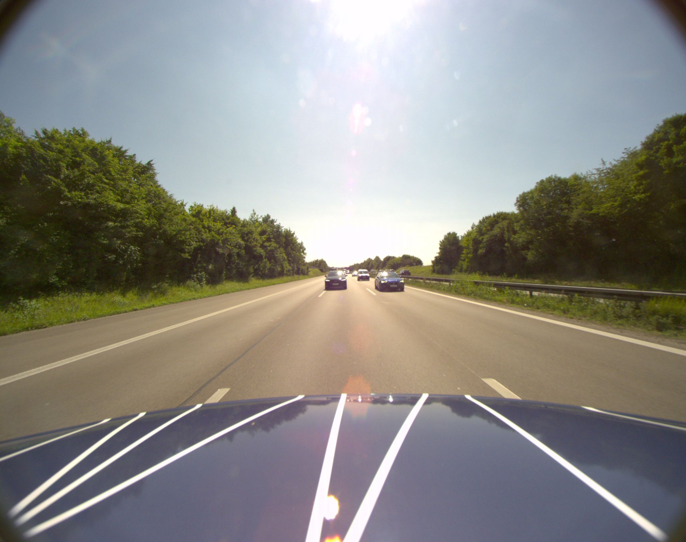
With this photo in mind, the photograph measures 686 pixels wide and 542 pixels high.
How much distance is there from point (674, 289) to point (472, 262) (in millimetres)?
40647

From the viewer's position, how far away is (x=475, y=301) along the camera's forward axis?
11545mm

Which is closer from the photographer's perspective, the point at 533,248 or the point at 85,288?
the point at 85,288

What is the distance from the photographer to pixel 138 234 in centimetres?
1596

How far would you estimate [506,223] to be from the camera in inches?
1753

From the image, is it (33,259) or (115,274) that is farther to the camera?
(115,274)

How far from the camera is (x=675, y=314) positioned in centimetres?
530

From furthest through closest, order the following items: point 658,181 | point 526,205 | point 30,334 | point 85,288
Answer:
point 526,205
point 658,181
point 85,288
point 30,334

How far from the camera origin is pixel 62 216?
12073 mm

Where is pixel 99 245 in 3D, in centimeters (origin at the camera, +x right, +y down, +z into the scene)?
(-1386, -158, 1363)

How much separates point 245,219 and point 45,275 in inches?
1029

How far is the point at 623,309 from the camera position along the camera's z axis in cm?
700

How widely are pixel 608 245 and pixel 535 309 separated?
3004 centimetres

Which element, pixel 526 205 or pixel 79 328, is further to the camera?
pixel 526 205

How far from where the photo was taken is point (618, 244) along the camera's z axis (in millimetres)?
26675

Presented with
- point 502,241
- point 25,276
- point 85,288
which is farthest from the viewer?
point 502,241

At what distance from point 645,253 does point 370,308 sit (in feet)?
107

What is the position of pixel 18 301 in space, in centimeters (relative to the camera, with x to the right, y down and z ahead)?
(-1374, 116, 1016)

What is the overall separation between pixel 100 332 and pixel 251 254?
93.5 feet

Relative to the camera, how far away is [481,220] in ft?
182

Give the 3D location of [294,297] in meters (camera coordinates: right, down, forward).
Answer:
(-3.34, 1.59, 16.08)

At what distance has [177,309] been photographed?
12.0m

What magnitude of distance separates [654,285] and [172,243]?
39.4m
